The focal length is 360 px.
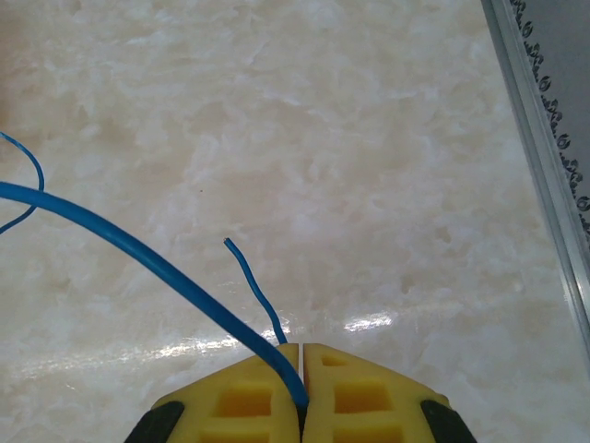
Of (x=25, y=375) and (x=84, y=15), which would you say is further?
(x=84, y=15)

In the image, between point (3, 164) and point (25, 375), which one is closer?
point (25, 375)

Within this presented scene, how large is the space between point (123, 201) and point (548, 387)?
0.35m

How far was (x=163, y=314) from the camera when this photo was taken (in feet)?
0.91

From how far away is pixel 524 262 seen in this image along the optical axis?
275 millimetres

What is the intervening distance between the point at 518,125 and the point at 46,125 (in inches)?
15.88

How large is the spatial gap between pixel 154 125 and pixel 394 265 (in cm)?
23.0

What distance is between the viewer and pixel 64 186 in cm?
30.1

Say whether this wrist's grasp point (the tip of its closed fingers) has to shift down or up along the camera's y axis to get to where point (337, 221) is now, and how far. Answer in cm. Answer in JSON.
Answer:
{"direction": "up", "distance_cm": 3.9}

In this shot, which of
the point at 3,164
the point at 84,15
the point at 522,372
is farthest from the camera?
the point at 84,15

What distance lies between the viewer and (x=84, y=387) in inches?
10.57

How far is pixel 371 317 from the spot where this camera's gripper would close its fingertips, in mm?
189

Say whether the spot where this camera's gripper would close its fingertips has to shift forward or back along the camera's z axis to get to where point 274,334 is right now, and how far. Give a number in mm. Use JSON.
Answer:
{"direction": "forward", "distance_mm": 177}

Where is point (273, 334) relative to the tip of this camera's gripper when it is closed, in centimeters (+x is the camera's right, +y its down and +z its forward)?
(-1.7, 4.6, 17.7)

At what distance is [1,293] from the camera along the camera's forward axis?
0.936 ft

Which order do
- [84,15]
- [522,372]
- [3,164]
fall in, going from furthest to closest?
1. [84,15]
2. [3,164]
3. [522,372]

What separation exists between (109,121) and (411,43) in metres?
0.27

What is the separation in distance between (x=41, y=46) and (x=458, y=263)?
0.41m

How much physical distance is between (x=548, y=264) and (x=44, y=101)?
0.44 metres

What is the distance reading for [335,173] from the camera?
0.29 meters

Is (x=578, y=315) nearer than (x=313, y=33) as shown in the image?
Yes

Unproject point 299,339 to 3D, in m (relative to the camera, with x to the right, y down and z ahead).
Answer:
(0.003, 0.085, 0.270)

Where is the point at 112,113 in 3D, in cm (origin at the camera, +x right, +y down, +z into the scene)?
(-15.9, -9.7, 31.3)

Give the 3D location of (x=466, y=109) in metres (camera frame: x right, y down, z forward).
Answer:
(0.144, -0.097, 0.302)

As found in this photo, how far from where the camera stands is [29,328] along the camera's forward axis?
279mm

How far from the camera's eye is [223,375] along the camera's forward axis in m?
0.07

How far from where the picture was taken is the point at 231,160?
0.30 m
